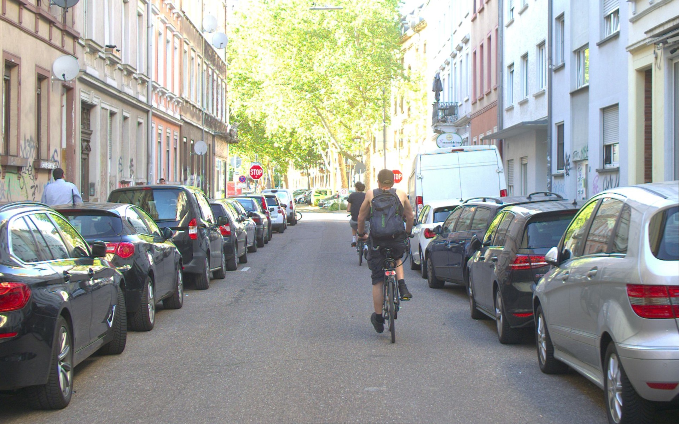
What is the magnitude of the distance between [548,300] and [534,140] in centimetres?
2542

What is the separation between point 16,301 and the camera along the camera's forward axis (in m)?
7.76

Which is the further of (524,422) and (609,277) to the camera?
(524,422)

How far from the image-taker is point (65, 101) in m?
27.1

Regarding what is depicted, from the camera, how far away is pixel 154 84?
130ft

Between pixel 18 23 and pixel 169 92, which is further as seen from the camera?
pixel 169 92

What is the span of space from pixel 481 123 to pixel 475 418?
41.8 m

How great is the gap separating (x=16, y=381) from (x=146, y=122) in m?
30.9

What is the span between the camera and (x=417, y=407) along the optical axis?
28.6ft

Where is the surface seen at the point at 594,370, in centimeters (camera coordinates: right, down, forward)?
(190, 119, 896)

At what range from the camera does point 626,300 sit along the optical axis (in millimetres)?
7654

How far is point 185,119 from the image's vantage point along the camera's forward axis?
46.7 meters

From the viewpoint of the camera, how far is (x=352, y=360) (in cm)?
1097

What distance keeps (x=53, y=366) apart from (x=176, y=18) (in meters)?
37.0

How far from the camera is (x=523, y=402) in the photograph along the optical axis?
906 centimetres

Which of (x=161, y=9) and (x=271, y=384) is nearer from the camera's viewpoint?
(x=271, y=384)

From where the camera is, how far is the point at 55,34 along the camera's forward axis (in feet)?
85.8

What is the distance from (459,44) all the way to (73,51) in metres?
34.4

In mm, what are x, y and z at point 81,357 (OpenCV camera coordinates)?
(-1912, 1114, 9066)

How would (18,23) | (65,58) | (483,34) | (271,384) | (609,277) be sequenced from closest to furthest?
(609,277)
(271,384)
(18,23)
(65,58)
(483,34)

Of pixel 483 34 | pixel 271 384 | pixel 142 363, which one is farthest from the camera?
pixel 483 34

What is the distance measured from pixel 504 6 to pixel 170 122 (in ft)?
41.0

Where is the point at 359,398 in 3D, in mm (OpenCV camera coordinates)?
(168, 1419, 9067)
